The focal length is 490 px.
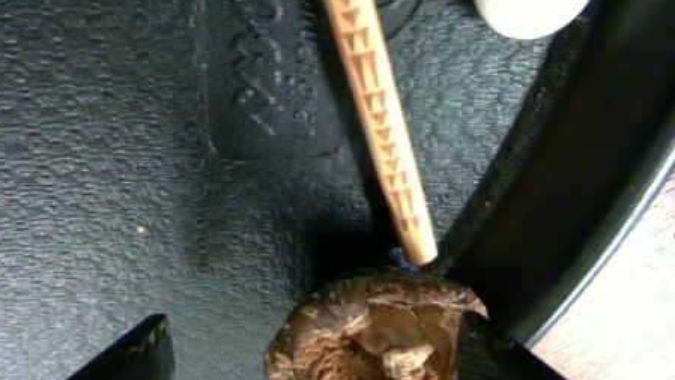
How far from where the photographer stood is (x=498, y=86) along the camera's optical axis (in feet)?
0.318

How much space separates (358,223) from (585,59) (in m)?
0.057

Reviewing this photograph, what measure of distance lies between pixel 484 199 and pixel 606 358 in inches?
3.82

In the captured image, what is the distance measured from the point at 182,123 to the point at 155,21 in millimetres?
19

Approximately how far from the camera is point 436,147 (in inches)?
4.01

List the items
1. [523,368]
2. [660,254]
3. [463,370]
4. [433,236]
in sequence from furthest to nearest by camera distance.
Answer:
1. [660,254]
2. [433,236]
3. [463,370]
4. [523,368]

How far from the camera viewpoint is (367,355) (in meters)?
0.103

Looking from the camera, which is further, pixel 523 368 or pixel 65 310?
pixel 65 310

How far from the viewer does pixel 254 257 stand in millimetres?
108

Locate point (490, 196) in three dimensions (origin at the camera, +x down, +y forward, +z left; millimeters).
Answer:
(1, 112, -34)

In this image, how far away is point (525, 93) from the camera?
100 millimetres

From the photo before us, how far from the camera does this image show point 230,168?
95 mm

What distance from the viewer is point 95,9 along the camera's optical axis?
7.5cm

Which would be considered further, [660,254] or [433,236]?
[660,254]

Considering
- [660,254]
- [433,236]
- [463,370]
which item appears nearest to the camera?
[463,370]

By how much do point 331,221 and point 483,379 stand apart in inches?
1.69

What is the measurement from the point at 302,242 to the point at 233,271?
0.017 m

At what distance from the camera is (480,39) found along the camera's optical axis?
0.091 meters

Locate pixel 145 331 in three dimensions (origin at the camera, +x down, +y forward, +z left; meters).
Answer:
(0.024, 0.084, 0.033)

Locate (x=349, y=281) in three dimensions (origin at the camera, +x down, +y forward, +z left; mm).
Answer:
(19, 104, -2)

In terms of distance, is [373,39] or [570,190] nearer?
[373,39]

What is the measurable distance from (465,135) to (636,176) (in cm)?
3.3

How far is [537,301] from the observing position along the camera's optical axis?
0.359 ft
